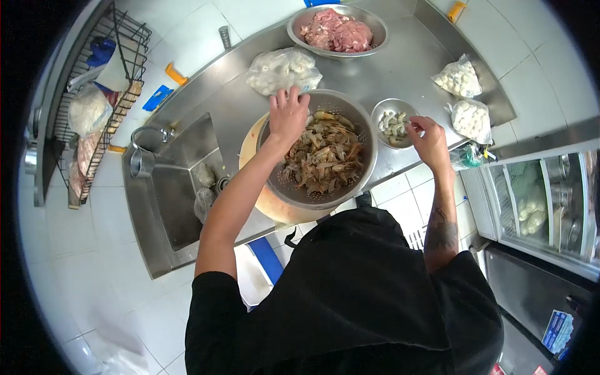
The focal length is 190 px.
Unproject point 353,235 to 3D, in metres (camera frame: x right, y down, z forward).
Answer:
(0.073, 0.082, 0.361)

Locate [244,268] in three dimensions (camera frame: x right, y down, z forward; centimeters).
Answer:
(-70.8, 76.2, 174.5)

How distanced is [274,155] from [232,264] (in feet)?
0.76

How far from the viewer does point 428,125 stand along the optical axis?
0.32 m

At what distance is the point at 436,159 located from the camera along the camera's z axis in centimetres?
31.8

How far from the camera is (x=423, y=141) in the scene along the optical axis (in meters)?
0.33

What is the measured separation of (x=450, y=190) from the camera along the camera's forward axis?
31.9cm

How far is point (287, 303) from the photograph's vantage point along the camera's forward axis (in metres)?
0.25

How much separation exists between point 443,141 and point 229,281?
0.46 m

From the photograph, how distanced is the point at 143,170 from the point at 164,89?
0.45 m

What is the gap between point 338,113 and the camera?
0.47 meters

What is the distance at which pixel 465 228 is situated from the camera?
1.29m

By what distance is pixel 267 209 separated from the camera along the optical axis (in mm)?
558

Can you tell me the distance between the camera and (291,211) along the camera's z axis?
55.0 cm

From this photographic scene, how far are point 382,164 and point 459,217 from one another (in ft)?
4.07

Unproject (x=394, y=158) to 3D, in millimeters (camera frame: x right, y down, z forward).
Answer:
(275, -119, 628)
